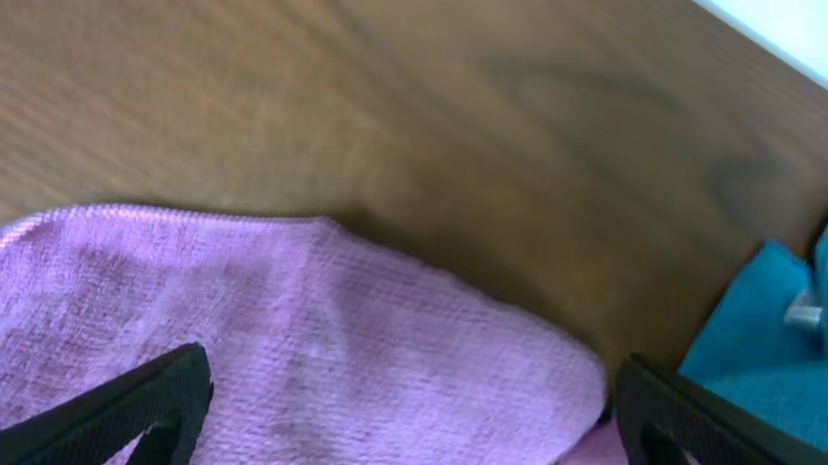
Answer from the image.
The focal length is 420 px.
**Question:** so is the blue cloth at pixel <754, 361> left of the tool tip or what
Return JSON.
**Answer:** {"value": false}

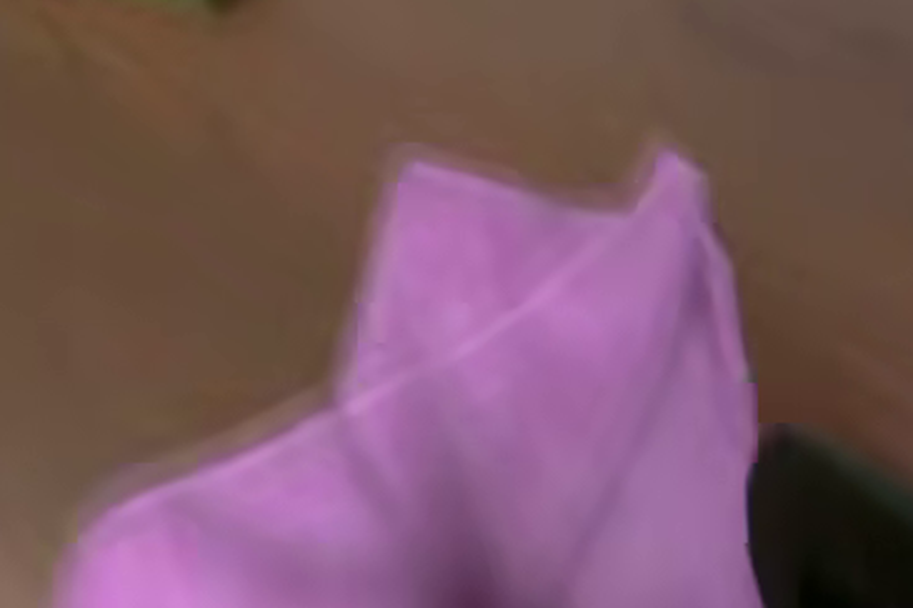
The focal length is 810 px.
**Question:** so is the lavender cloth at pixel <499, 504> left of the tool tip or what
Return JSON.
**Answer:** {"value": false}

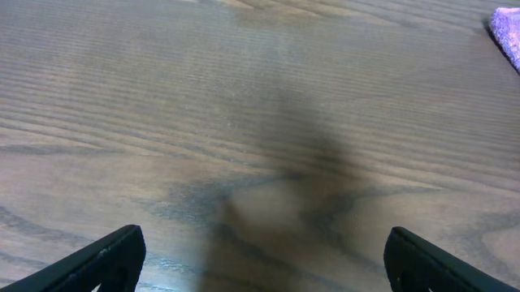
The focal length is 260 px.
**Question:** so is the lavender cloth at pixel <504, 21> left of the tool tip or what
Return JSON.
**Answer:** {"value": false}

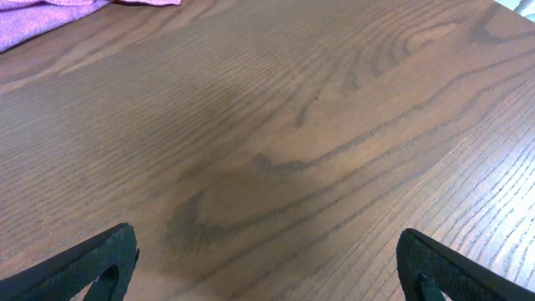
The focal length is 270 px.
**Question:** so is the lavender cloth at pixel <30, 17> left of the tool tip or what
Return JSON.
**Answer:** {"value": true}

